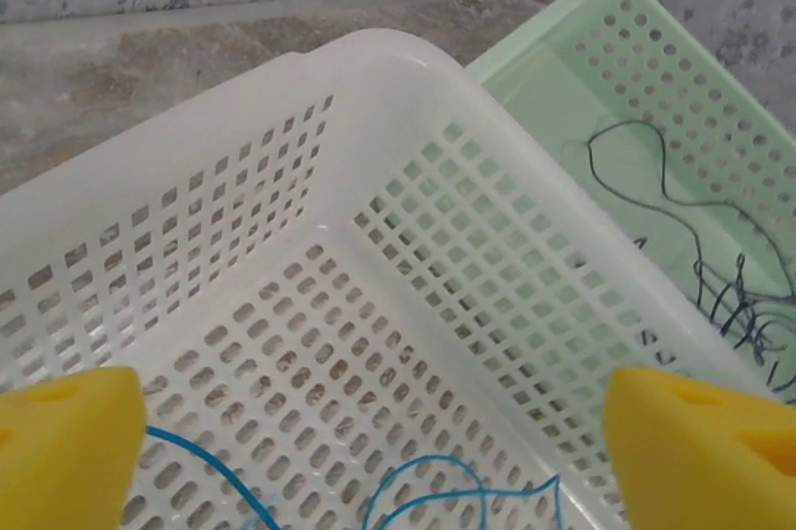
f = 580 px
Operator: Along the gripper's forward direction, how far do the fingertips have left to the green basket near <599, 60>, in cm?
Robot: about 36.2 cm
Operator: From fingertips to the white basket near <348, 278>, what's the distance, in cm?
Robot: about 19.1 cm
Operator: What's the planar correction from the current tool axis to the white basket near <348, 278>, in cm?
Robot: left 1.1 cm, down 9.3 cm
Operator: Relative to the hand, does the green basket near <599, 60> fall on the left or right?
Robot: right
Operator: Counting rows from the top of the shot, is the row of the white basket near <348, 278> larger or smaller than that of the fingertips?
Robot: smaller
